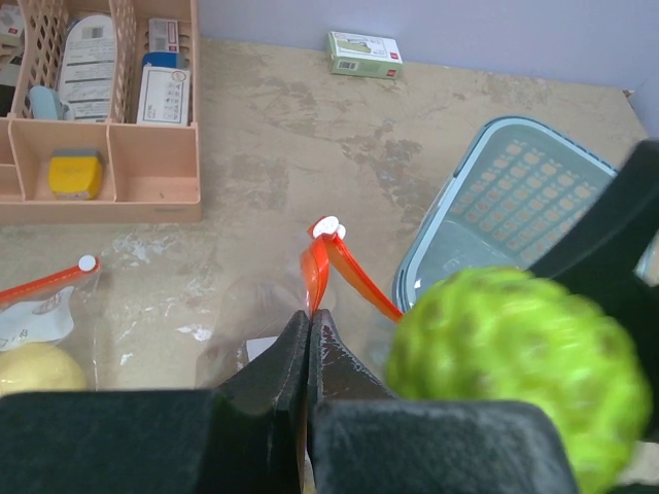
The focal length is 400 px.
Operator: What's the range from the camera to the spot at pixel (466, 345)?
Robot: 108 mm.
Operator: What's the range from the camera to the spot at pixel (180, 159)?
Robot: 442 mm.
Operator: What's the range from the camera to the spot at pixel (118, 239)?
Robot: 429 mm.
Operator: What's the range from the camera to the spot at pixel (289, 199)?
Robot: 503 mm.
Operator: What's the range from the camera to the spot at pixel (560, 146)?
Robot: 408 mm.
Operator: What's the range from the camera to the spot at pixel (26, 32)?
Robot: 407 mm.
